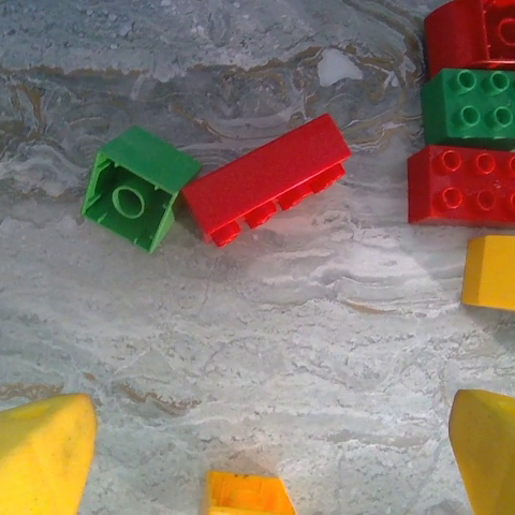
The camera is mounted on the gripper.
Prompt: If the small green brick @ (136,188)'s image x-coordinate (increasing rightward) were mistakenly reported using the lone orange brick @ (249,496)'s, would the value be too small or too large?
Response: too large

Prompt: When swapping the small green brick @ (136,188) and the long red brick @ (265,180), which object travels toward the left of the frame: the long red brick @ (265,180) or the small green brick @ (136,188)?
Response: the long red brick

